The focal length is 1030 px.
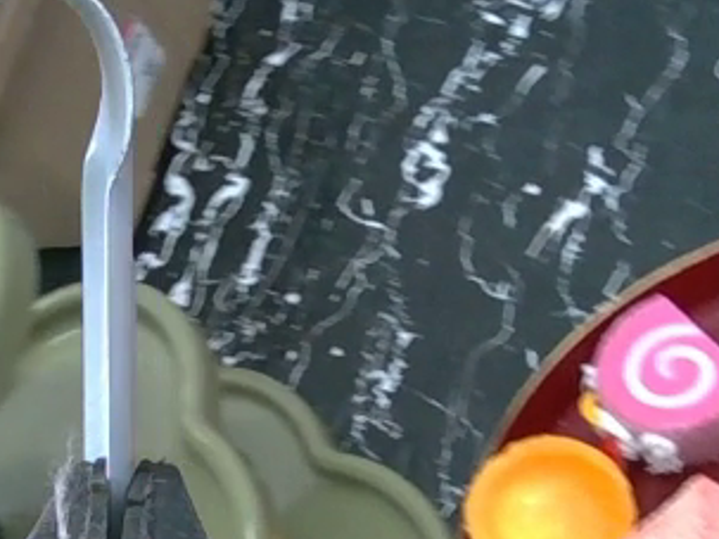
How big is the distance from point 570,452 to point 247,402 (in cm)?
17.7

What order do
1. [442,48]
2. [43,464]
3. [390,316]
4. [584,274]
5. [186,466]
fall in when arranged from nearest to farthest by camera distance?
1. [186,466]
2. [43,464]
3. [584,274]
4. [390,316]
5. [442,48]

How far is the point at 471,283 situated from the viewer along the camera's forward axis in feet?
1.734

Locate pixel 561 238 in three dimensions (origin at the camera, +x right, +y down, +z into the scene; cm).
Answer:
(9.4, -1.3, 52.0)

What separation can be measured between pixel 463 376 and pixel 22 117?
10.74 inches

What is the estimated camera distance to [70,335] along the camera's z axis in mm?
440

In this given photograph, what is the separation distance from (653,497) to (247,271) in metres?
0.265

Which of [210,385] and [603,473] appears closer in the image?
[210,385]

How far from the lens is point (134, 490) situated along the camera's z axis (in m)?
0.124

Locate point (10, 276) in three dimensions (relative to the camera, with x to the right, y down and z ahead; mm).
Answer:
(-100, 2, 285)

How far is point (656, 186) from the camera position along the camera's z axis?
1.682 ft

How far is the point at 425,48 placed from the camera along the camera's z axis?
0.629m

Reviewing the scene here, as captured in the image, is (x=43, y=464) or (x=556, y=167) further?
(x=556, y=167)

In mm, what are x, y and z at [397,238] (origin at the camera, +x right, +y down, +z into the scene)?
(18, -15, 563)

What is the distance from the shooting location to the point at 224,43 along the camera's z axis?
28.32 inches

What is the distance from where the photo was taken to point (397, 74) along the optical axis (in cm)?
62.8

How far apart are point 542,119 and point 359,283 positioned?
0.125 meters

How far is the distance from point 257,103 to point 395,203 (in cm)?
14.6

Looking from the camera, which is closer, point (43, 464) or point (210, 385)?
point (210, 385)

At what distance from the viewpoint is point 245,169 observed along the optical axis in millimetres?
644

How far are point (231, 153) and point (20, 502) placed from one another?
31.0 centimetres

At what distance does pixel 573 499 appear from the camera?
420mm

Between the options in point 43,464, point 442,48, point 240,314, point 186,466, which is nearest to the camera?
point 186,466
